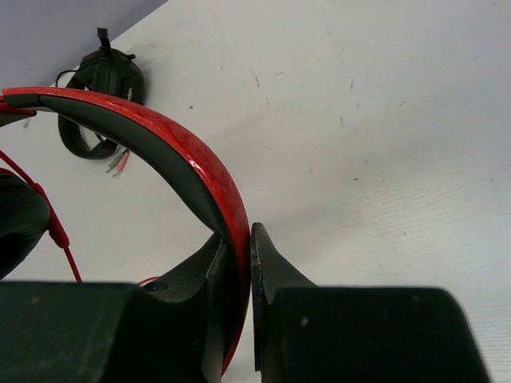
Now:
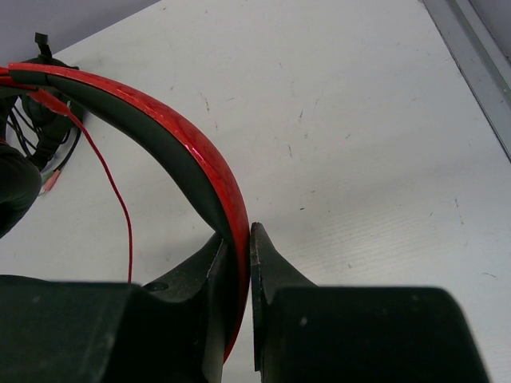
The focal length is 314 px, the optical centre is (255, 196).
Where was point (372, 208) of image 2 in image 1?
[428, 176]
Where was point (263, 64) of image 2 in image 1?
[310, 33]
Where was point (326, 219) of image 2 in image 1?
[380, 189]
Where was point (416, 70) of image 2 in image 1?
[480, 24]
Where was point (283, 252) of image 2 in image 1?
[338, 221]
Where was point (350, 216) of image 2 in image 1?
[405, 185]
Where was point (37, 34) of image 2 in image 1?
[98, 29]
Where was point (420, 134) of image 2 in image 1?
[482, 96]
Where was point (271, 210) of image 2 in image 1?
[325, 181]
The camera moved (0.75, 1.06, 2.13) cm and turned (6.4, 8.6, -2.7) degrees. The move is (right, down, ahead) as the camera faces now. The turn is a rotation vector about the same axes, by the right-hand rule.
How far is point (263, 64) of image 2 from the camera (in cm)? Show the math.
In image 1: (310, 33)
Lens distortion: small
With the camera's turn undone = (310, 33) rotated by (-6.4, -8.6, 2.7) degrees = (267, 79)
Shift in y = 79 - 64 = 15 px
Pixels from centre = 79 - 196 = -117 px
Depth = (focal length × move down - pixels from centre × move ahead) / shift = (314 × 1.06 - (-117) × 2.13) / 15 = (332.84 - (-249.21)) / 15 = 582.05 / 15 = 38.8 cm
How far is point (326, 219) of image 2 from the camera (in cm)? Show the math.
In image 1: (380, 189)
Lens distortion: small
With the camera's turn undone = (380, 189) rotated by (-6.4, -8.6, 2.7) degrees = (328, 228)
Shift in y = 228 - 219 = 9 px, too small to triangulate
Estimated depth ≈ 31.7 cm
